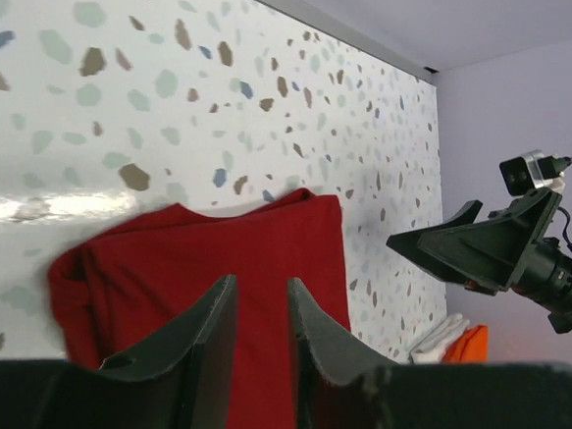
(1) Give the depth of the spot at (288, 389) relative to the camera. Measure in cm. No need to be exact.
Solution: 34 cm
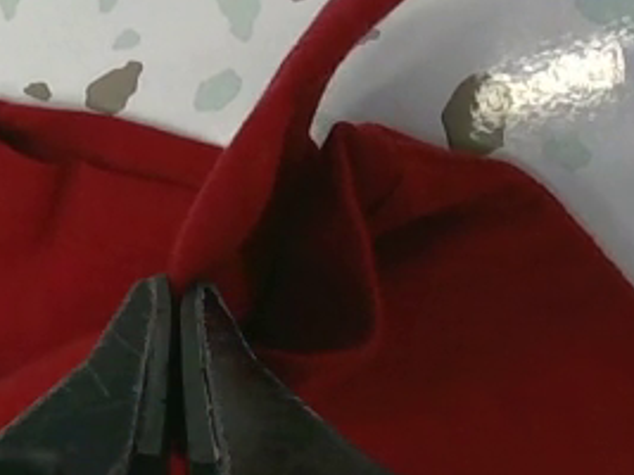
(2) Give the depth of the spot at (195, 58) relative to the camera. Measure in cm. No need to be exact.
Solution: 23 cm
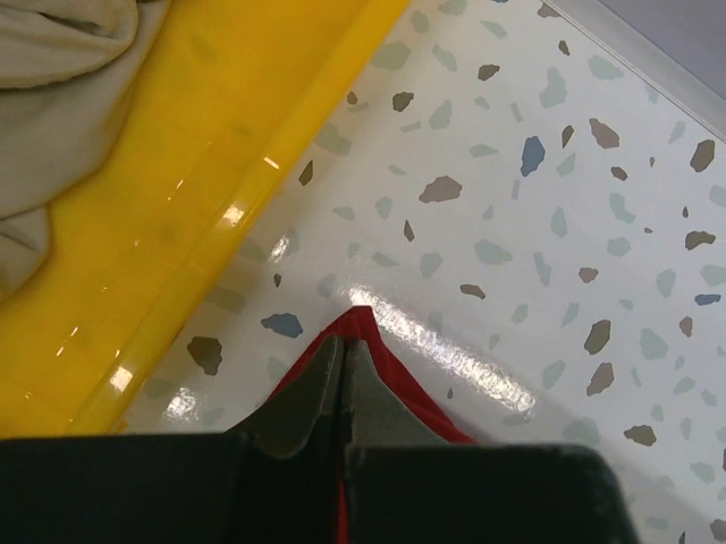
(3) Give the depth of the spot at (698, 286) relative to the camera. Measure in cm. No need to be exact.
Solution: 24 cm
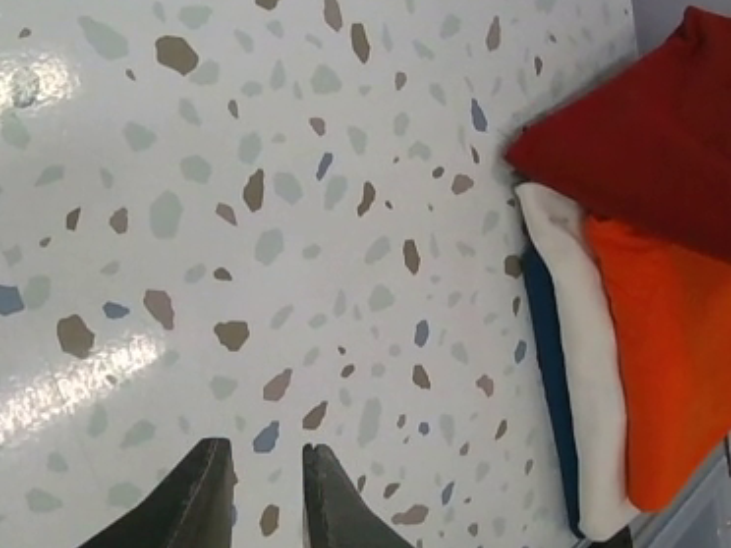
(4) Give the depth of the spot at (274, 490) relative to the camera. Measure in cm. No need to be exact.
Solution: 38 cm
